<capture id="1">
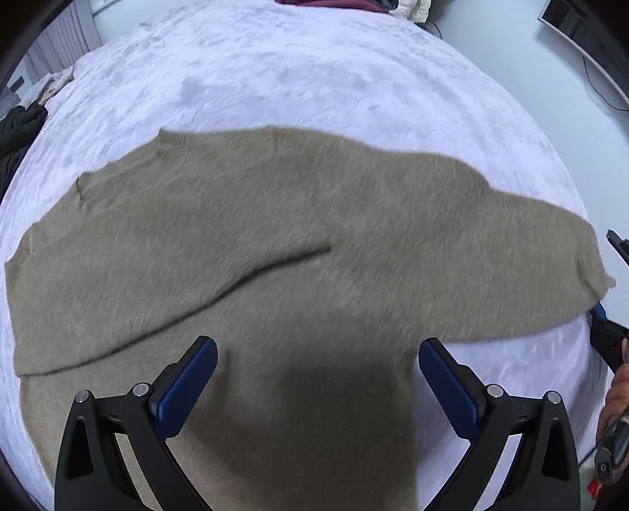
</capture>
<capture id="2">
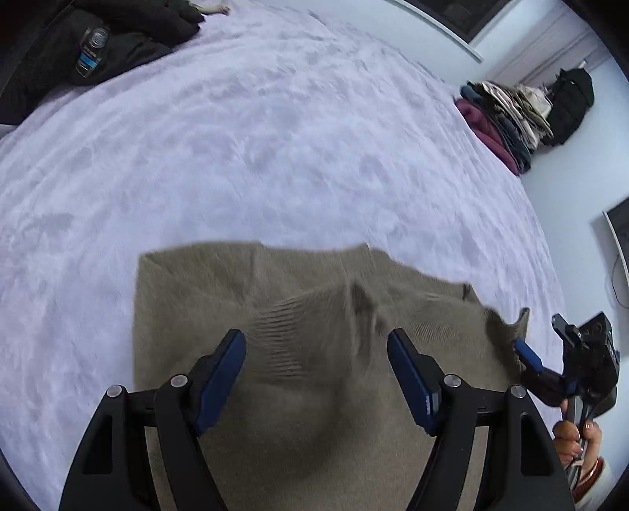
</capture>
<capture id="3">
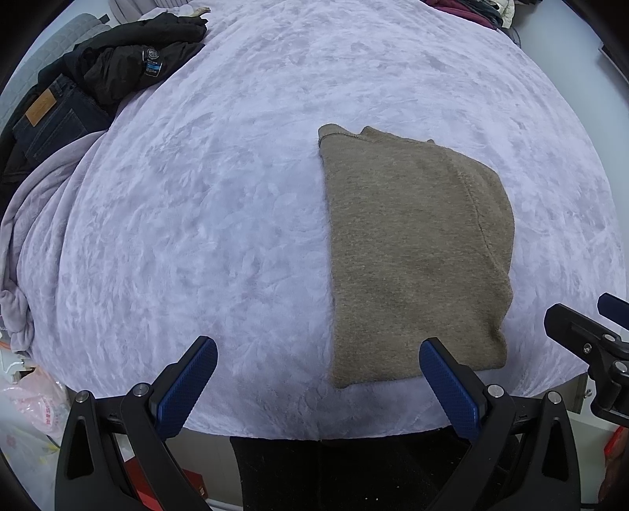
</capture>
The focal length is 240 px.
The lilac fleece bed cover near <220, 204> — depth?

28.3 cm

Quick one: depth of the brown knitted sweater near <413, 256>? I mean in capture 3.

20.3 cm

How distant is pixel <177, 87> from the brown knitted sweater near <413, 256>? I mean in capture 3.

56.7 cm

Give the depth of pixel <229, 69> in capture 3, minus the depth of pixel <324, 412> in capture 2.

19.2 cm

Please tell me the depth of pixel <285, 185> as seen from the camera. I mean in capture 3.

28.1 cm

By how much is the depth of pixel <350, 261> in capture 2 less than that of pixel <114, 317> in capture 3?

6.0 cm

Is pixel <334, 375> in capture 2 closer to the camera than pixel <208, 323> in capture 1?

no

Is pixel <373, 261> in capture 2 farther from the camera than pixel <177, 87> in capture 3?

no

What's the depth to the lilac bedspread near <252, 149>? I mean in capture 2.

20.5 cm

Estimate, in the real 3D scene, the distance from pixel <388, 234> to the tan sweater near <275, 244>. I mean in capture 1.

6.2 cm

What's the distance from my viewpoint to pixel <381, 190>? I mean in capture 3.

21.3 cm

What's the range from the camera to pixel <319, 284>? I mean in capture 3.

25.2 cm

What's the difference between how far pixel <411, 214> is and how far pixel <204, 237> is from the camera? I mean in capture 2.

9.0 cm

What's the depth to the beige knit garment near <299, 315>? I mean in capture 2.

15.7 cm

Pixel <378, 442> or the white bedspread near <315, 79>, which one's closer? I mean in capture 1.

pixel <378, 442>

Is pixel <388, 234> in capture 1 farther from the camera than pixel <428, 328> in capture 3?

no

